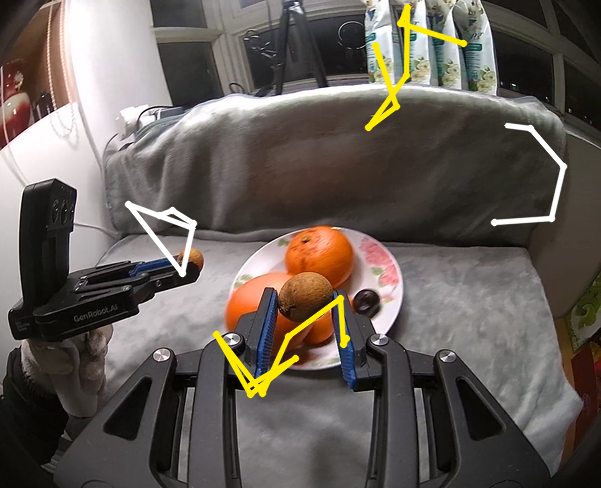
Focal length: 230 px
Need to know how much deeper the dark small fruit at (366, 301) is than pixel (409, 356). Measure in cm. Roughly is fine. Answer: About 13 cm
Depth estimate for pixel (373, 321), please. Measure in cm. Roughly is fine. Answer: About 19 cm
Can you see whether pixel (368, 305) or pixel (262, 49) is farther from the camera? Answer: Pixel (262, 49)
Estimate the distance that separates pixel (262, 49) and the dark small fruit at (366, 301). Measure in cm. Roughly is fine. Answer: About 35 cm
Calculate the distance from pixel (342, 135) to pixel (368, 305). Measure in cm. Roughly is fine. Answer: About 17 cm
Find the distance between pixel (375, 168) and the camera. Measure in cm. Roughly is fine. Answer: About 24 cm
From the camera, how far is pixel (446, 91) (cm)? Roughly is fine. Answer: About 17 cm
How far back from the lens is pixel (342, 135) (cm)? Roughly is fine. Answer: About 23 cm
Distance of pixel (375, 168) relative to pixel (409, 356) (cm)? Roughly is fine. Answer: About 21 cm
